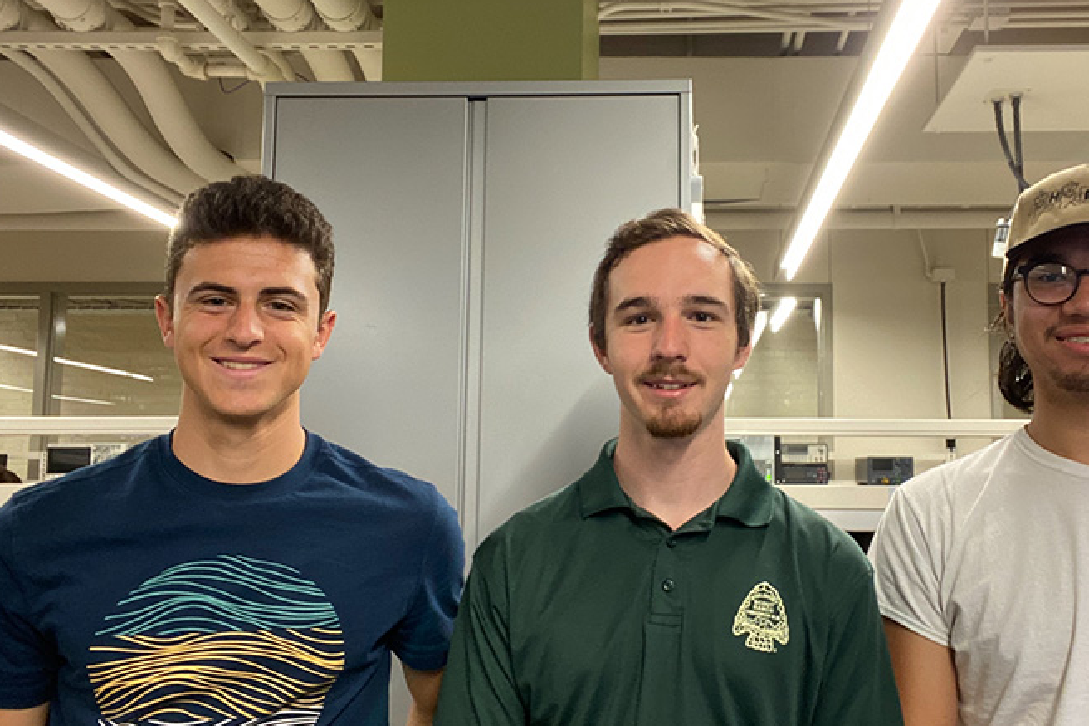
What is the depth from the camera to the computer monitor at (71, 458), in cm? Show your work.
Edges: (45, 460), (92, 459)
True size across the view ≈ 17.5 cm
Size in pixels = sqrt((92 - 45)^2 + (460 - 459)^2) = 47 px
Focal length ≈ 910 px
Distance from the camera = focal length * true size / size in pixels = 910 * 17.5 / 47 = 338.8 cm
